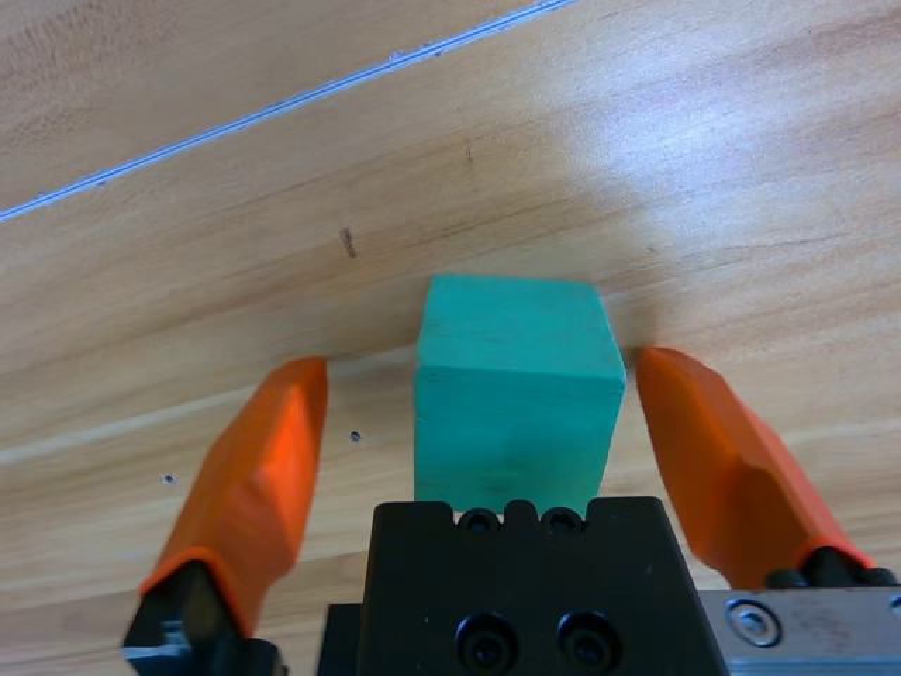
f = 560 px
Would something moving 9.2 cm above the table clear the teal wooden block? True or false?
true
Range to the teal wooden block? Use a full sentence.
The teal wooden block appears at a camera distance of 10.4 cm.
